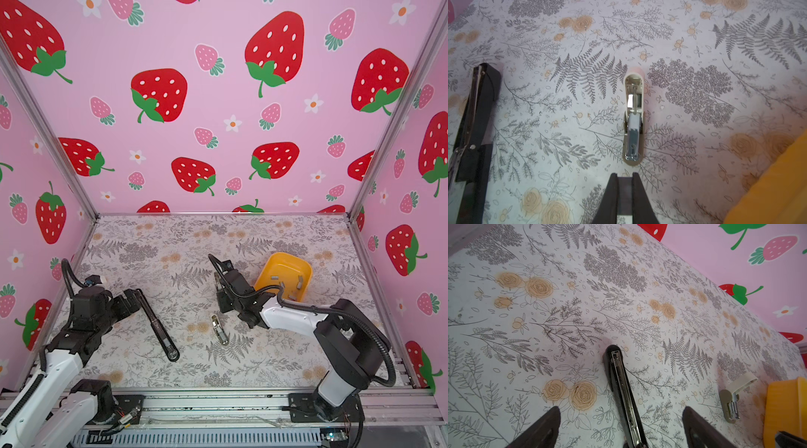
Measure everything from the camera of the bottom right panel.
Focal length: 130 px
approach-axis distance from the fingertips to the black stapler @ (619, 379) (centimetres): 8
